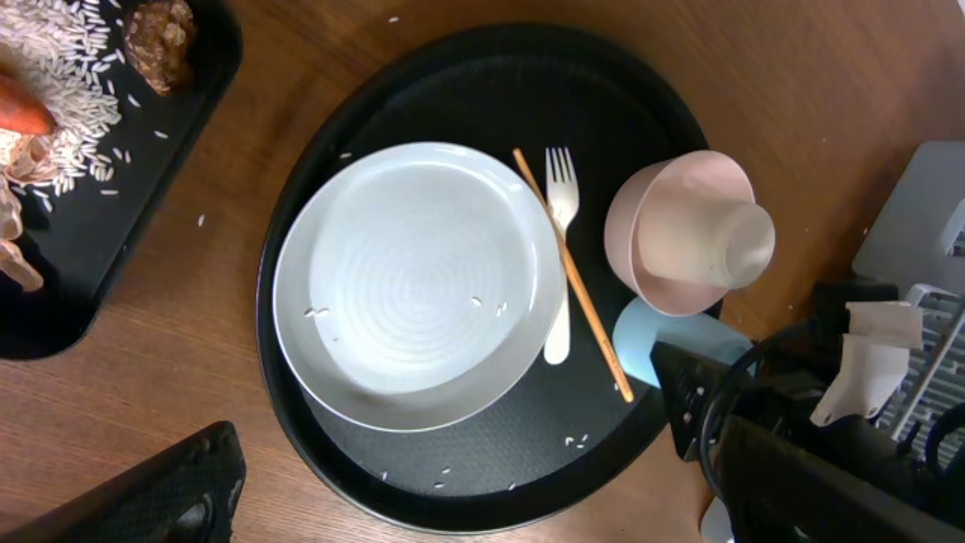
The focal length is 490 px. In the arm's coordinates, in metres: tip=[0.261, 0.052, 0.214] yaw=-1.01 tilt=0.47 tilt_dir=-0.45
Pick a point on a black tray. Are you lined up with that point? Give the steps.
Black tray: at (534, 88)
Spot straight below the gripper: (337, 253)
Offset right in the image: about 0.132 m
Offset up in the image: about 0.103 m
Image right, in the arm's axes = (cos(yaw), sin(yaw)) = (cos(-1.01), sin(-1.01)) = (0.532, -0.847)
Image up, in the arm's axes = (-sin(yaw), cos(yaw)) = (0.847, 0.532)
Move = offset right * image right + offset up * image up = 0.132 * (0.532, -0.847) + 0.103 * (0.847, 0.532) = (0.157, -0.057) m
New position = tip + move = (0.261, 0.052) + (0.157, -0.057) = (0.418, -0.005) m
Distance to move = sqrt(0.157^2 + (-0.057)^2) = 0.167 m
Lined up (within 0.02 m)? 0.167 >= 0.02, so no
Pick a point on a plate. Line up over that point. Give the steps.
Plate: at (419, 281)
Spot straight below the gripper: (337, 253)
Offset right in the image: about 0.052 m
Offset up in the image: about -0.022 m
Image right, in the arm's axes = (cos(yaw), sin(yaw)) = (cos(-1.01), sin(-1.01)) = (0.532, -0.847)
Image up, in the arm's axes = (-sin(yaw), cos(yaw)) = (0.847, 0.532)
Move = offset right * image right + offset up * image up = 0.052 * (0.532, -0.847) + (-0.022) * (0.847, 0.532) = (0.009, -0.056) m
New position = tip + move = (0.261, 0.052) + (0.009, -0.056) = (0.270, -0.004) m
Distance to move = sqrt(0.009^2 + (-0.056)^2) = 0.057 m
Lined up to begin with (within 0.02 m)? 0.057 >= 0.02, so no
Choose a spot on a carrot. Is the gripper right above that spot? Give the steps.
Carrot: at (24, 115)
Spot straight below the gripper: (337, 253)
Offset right in the image: about -0.134 m
Offset up in the image: about 0.073 m
Image right, in the arm's axes = (cos(yaw), sin(yaw)) = (cos(-1.01), sin(-1.01)) = (0.532, -0.847)
Image up, in the arm's axes = (-sin(yaw), cos(yaw)) = (0.847, 0.532)
Move = offset right * image right + offset up * image up = -0.134 * (0.532, -0.847) + 0.073 * (0.847, 0.532) = (-0.009, 0.152) m
New position = tip + move = (0.261, 0.052) + (-0.009, 0.152) = (0.252, 0.204) m
Distance to move = sqrt((-0.009)^2 + 0.152^2) = 0.152 m
Lined up (within 0.02 m)? 0.152 >= 0.02, so no
